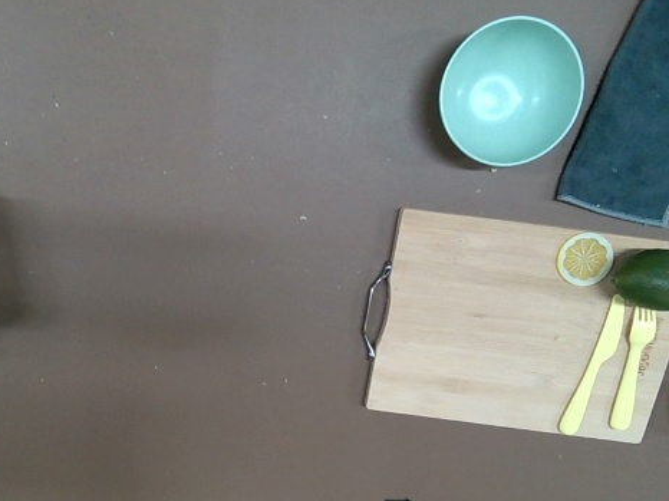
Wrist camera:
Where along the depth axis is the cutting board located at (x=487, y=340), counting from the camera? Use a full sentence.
Measured from the camera, the cutting board located at (x=487, y=340) is 0.630 m away.
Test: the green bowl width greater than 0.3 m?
no
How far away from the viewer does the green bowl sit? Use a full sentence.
The green bowl lies at roughly 0.558 m from the camera.
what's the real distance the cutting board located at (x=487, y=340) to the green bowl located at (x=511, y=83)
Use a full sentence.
Measured point to point, the cutting board located at (x=487, y=340) and the green bowl located at (x=511, y=83) are 0.274 m apart.
